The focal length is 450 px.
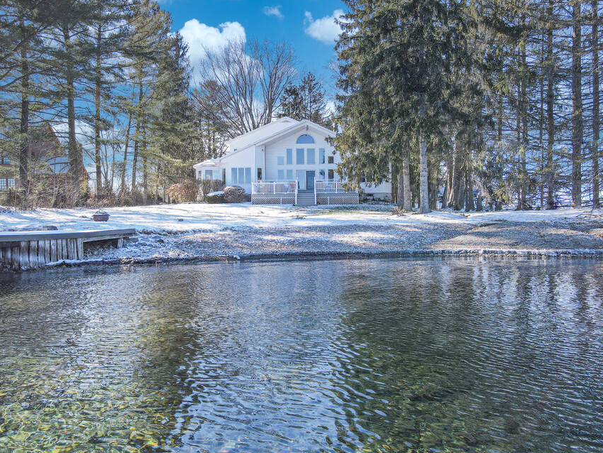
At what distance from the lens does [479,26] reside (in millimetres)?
21090

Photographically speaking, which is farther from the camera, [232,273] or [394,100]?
[394,100]

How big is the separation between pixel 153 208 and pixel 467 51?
18.1 meters

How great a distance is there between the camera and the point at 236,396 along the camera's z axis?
3.88 m

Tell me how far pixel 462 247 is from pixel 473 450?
12.1m

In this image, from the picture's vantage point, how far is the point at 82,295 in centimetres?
819

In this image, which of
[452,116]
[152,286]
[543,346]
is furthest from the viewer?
[452,116]

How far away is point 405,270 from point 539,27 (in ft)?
44.9

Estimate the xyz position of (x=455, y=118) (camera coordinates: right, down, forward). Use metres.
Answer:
(6.81, -4.78, 20.03)

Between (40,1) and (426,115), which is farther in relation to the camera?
(426,115)

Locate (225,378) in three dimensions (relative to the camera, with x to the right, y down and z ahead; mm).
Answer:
(-716, 1440, 4255)

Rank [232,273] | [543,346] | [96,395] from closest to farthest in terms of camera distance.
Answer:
[96,395]
[543,346]
[232,273]

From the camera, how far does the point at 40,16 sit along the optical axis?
16751 mm

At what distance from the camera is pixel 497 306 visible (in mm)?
7038

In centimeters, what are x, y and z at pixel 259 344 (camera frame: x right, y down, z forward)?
(-49, 139, 531)

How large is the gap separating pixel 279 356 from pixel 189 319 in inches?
82.8

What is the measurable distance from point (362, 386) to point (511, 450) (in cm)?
135

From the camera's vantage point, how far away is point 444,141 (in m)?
19.7

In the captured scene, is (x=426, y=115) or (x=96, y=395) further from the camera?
(x=426, y=115)

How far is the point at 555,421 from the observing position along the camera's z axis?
3365 mm

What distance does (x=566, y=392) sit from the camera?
3873 millimetres

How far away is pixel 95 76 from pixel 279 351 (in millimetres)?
20450

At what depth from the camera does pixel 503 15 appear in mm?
20273
